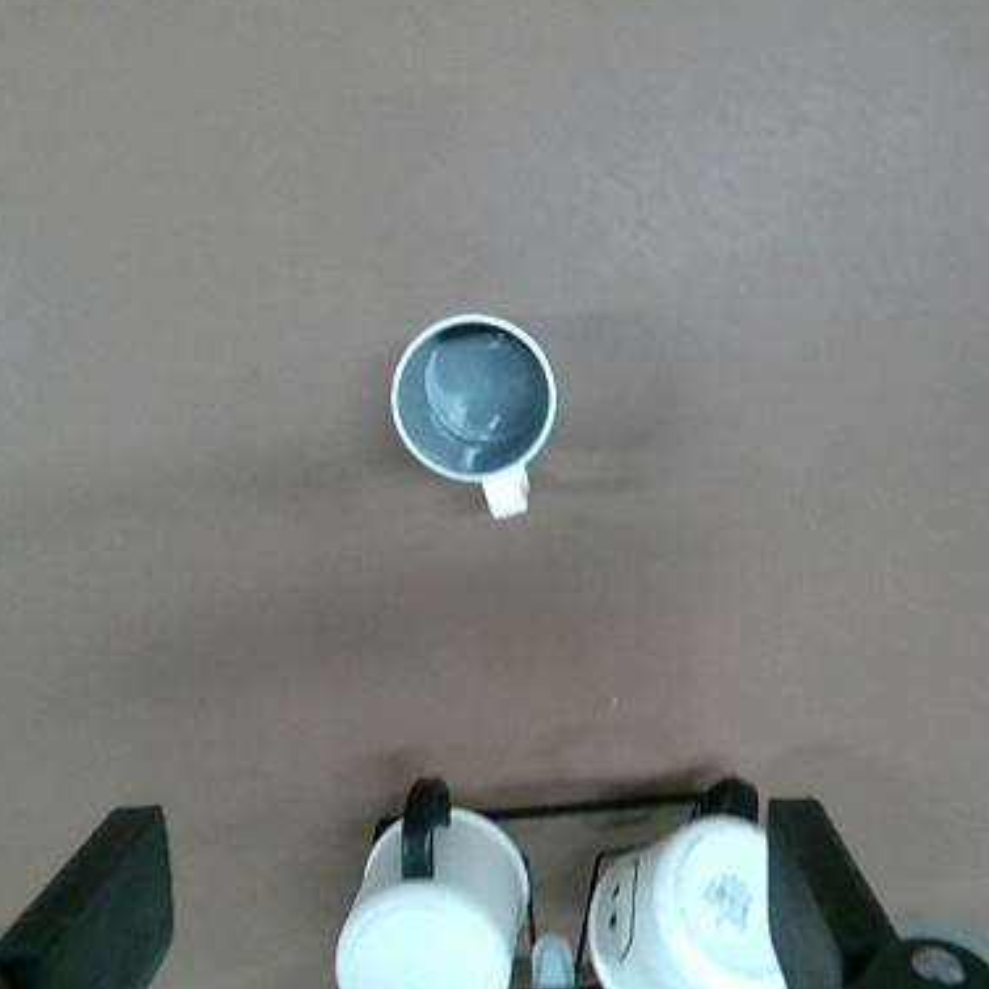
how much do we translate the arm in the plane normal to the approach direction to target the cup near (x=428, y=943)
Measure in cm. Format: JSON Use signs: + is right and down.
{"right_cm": -3.8, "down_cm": 21.2}
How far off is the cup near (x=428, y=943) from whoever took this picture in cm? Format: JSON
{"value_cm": 48.3}
